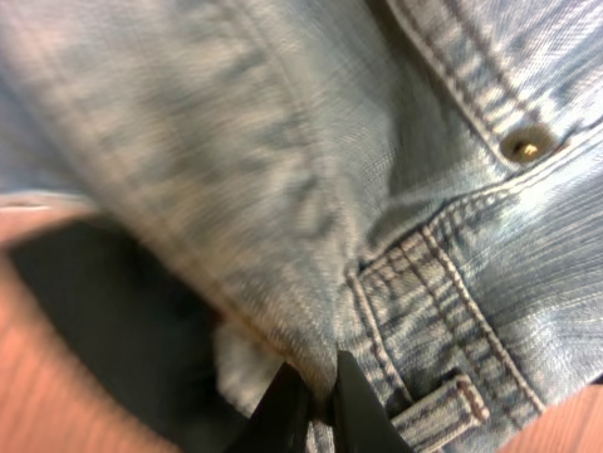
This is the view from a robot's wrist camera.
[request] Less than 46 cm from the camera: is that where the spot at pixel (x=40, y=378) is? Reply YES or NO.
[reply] YES
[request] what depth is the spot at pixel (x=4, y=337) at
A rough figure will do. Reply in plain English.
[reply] I'd estimate 19 cm.
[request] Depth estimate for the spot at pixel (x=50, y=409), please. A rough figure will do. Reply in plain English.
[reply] About 20 cm.
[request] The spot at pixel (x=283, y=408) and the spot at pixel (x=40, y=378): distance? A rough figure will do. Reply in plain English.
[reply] Roughly 18 cm.
